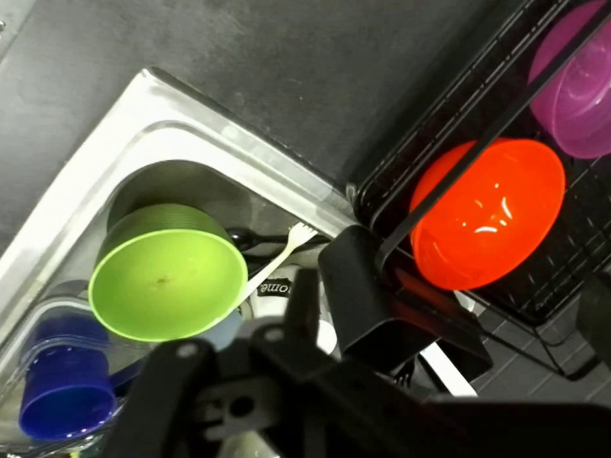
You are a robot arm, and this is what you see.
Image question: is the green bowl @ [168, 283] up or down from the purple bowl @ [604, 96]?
down
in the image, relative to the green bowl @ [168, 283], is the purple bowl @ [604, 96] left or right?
right
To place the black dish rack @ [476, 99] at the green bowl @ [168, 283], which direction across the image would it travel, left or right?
left
